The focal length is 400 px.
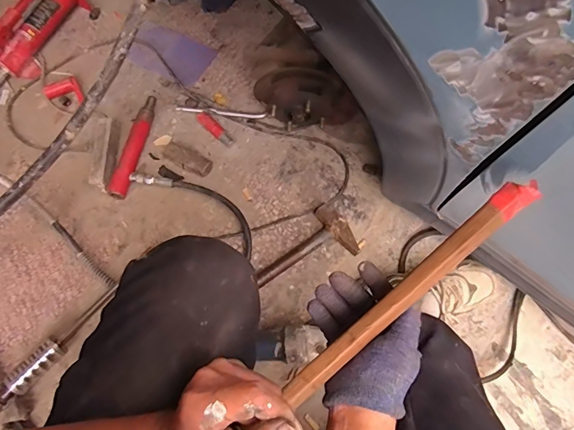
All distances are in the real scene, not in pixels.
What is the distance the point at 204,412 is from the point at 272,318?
1.659 ft

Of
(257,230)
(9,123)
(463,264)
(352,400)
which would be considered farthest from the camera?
(9,123)

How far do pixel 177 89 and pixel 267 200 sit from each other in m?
0.385

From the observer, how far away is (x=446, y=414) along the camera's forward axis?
537mm

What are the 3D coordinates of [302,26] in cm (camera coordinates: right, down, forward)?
(1.9, -23.2, 49.1)

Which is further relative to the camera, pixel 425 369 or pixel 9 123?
pixel 9 123

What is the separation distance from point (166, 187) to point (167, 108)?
213 mm

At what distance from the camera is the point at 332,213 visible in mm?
844

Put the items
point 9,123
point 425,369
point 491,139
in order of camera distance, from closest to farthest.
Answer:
point 491,139
point 425,369
point 9,123

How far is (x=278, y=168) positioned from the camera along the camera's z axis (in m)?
0.924

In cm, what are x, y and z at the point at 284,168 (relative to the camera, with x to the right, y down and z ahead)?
(-0.6, -10.7, 92.4)

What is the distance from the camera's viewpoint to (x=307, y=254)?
0.829 m

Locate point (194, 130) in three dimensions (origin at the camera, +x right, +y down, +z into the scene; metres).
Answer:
(-0.222, -0.203, 0.954)

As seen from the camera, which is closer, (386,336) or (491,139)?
(386,336)

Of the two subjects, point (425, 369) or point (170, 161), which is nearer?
point (425, 369)

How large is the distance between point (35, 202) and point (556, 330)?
113.4 centimetres

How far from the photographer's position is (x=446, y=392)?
1.846ft

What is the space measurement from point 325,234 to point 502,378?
0.441m

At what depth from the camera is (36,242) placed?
0.849 m

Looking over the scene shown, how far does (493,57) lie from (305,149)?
0.581m

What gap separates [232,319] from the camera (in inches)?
16.46

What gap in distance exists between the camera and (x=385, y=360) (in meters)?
0.389

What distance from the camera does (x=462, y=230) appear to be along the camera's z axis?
422 millimetres
